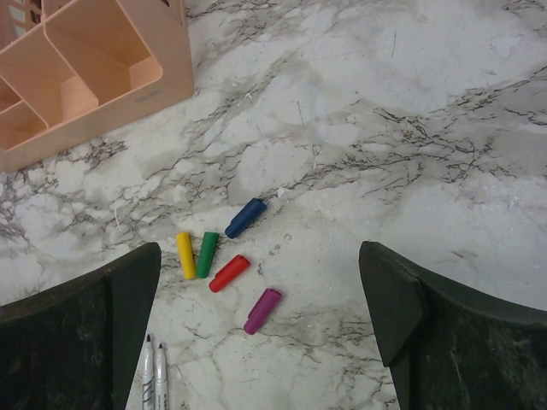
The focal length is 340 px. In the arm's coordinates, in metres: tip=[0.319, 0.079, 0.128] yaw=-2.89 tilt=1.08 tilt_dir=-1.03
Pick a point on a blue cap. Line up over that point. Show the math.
Blue cap: pixel (255, 207)
Going straight down, the gripper lands at: (334, 248)
Offset right in the image ≈ -0.061 m
Offset up in the image ≈ 0.033 m
Image right, in the arm's axes = (cos(yaw), sin(yaw)) = (cos(-2.89), sin(-2.89)) = (-0.969, -0.249)
Image up, in the arm's axes = (-sin(yaw), cos(yaw)) = (0.249, -0.969)
Move = offset right · image right + offset up · image up = -0.061 · (-0.969, -0.249) + 0.033 · (0.249, -0.969) = (0.067, -0.017) m
New position = tip + move = (0.319, 0.079) + (0.067, -0.017) = (0.386, 0.062) m
Length of the move = √(0.067² + (-0.017)²) = 0.069 m
Lined up to begin with (within 0.02 m)? 0.069 ≥ 0.02, so no
